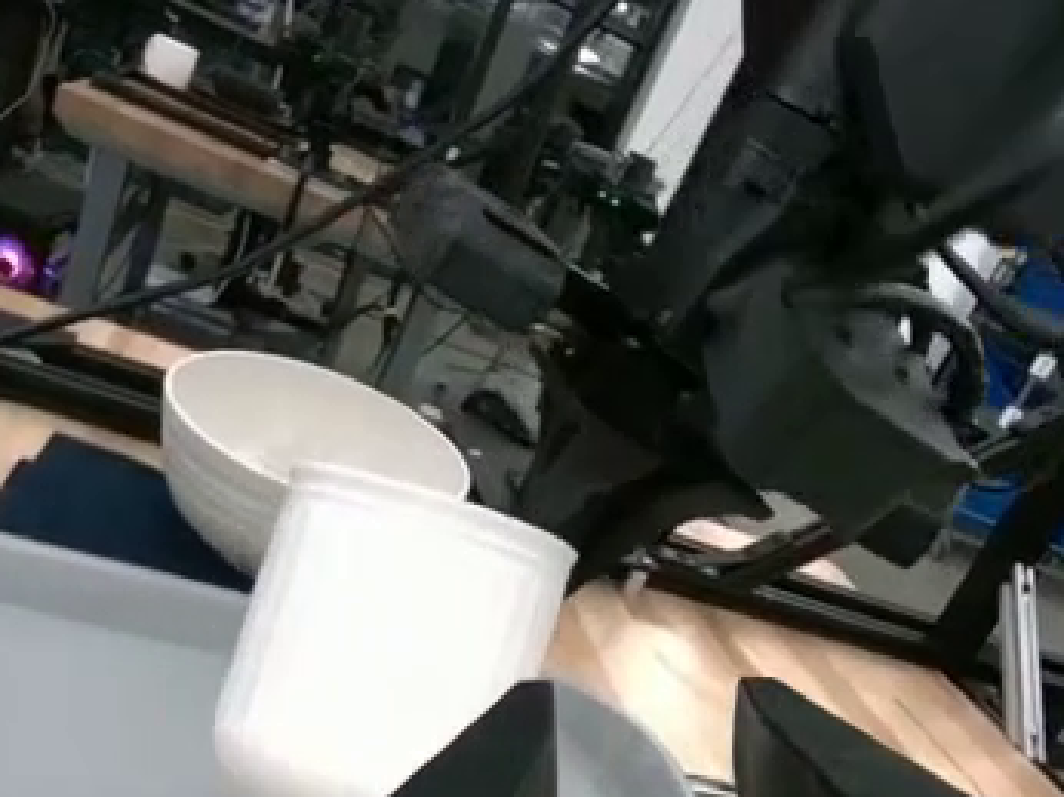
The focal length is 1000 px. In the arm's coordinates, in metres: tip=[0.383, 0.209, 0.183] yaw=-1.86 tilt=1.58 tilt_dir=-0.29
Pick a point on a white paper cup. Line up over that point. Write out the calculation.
White paper cup: pixel (413, 586)
Where the gripper would land: below the picture
Offset right in the picture ≈ -0.033 m
Offset up in the picture ≈ 0.107 m
Picture right, in the arm's axes = (cos(yaw), sin(yaw)) = (cos(-1.86), sin(-1.86)) = (-0.285, -0.958)
Picture up, in the arm's axes = (-sin(yaw), cos(yaw)) = (0.958, -0.285)
Move = offset right × picture right + offset up × picture up = -0.033 × (-0.285, -0.958) + 0.107 × (0.958, -0.285) = (0.112, 0.001) m
New position = tip + move = (0.383, 0.209) + (0.112, 0.001) = (0.495, 0.210) m
Length of the move = √(0.112² + 0.001²) = 0.112 m
Lined up to begin with (within 0.02 m)? 0.112 ≥ 0.02, so no
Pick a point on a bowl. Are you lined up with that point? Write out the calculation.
Bowl: pixel (269, 413)
Where the gripper would land: below the picture
Offset right in the picture ≈ -0.136 m
Offset up in the picture ≈ 0.396 m
Picture right, in the arm's axes = (cos(yaw), sin(yaw)) = (cos(-1.86), sin(-1.86)) = (-0.285, -0.958)
Picture up, in the arm's axes = (-sin(yaw), cos(yaw)) = (0.958, -0.285)
Move = offset right × picture right + offset up × picture up = -0.136 × (-0.285, -0.958) + 0.396 × (0.958, -0.285) = (0.418, 0.017) m
New position = tip + move = (0.383, 0.209) + (0.418, 0.017) = (0.801, 0.226) m
Length of the move = √(0.418² + 0.017²) = 0.418 m
Lined up (within 0.02 m)? 0.418 ≥ 0.02, so no
